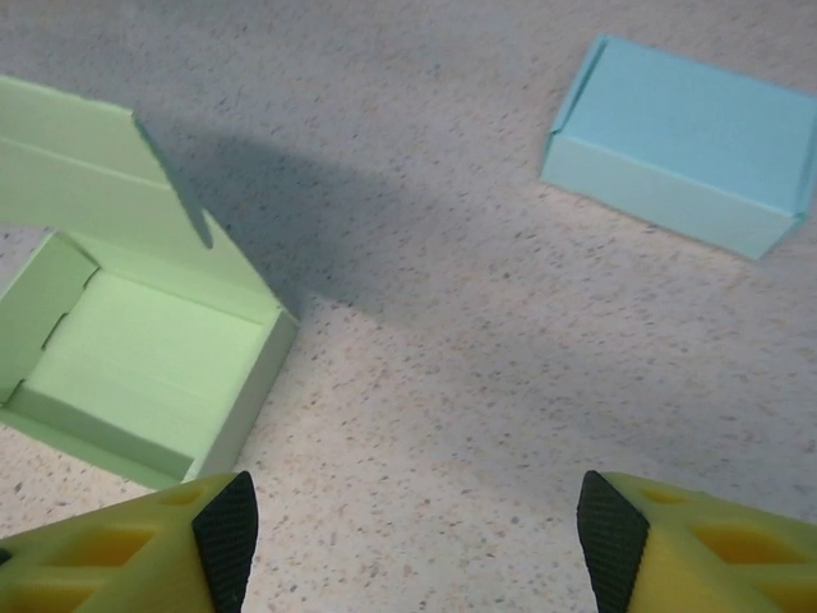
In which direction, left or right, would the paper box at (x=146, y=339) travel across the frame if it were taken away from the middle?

left

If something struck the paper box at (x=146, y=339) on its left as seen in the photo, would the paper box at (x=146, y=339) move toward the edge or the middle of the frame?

the middle

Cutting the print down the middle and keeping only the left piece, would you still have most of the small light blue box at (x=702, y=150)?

no

